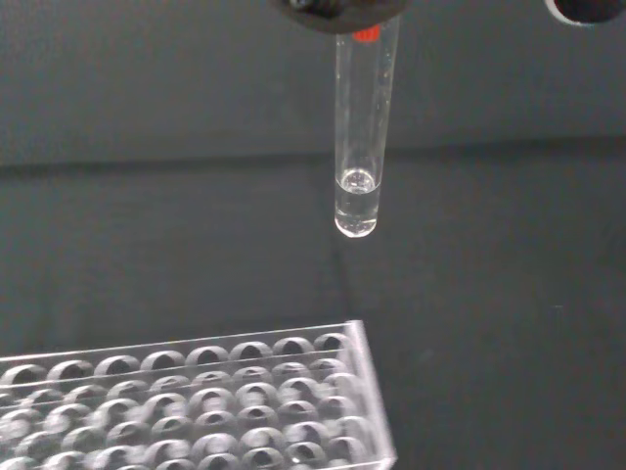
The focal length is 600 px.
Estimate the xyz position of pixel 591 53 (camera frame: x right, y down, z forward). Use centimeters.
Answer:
(30.3, -20.1, 66.5)

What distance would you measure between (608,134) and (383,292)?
304 mm

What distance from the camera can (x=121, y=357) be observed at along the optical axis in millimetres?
341

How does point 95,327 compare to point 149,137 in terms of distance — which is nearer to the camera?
point 95,327

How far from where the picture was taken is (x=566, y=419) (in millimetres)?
408

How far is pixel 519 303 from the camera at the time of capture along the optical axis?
18.13 inches

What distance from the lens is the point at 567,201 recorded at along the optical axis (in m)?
0.529

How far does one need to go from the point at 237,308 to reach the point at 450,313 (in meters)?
0.159

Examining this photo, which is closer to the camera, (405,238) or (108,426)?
(108,426)

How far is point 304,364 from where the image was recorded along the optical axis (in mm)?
378

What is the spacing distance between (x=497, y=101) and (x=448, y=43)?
3.80 inches

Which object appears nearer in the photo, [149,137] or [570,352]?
[570,352]

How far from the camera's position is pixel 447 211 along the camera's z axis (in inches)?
19.99

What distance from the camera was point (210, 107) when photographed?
55.3 centimetres

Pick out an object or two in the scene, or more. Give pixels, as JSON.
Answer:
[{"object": "tube", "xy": [362, 117]}]

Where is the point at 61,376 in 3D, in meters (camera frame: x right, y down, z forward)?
(-0.147, 0.081, 0.349)

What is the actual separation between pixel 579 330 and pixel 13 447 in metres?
0.389

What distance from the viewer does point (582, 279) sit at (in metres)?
0.480
